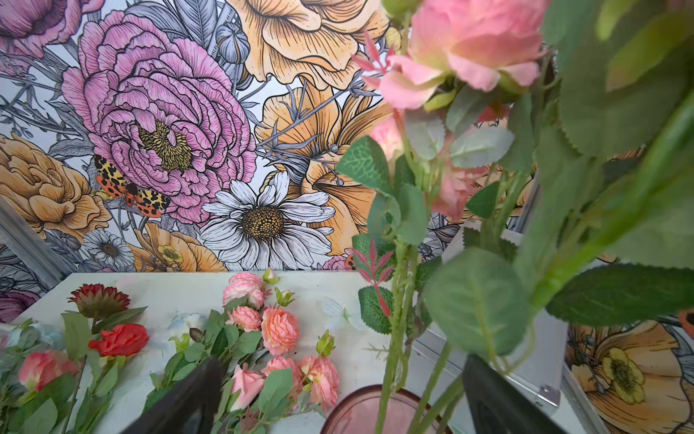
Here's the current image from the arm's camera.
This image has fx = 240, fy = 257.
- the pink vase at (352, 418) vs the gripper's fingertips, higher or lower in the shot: lower
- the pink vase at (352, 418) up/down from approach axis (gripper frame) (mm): 111 down
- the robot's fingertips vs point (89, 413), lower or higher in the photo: higher
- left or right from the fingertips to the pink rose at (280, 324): left
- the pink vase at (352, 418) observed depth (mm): 180
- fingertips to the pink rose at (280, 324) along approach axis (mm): 233
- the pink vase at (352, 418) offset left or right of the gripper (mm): 8 to the right
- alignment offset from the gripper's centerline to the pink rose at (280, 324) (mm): 103 to the left and 231 down
